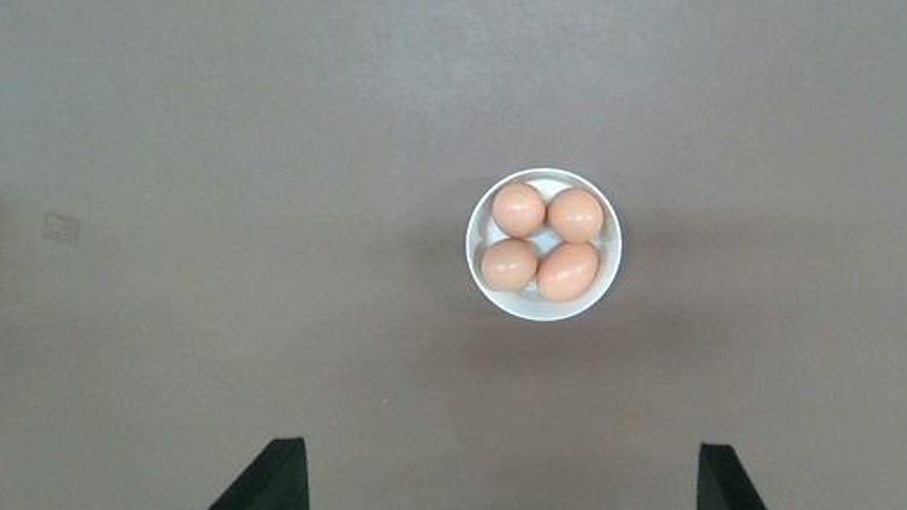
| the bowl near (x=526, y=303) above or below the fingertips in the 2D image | Above. |
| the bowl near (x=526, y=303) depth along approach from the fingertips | 363 millimetres. |
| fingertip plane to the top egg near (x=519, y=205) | 345 millimetres. |
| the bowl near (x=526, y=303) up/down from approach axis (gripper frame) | 52 millimetres down. |
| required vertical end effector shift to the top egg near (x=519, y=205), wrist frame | 28 millimetres up. |
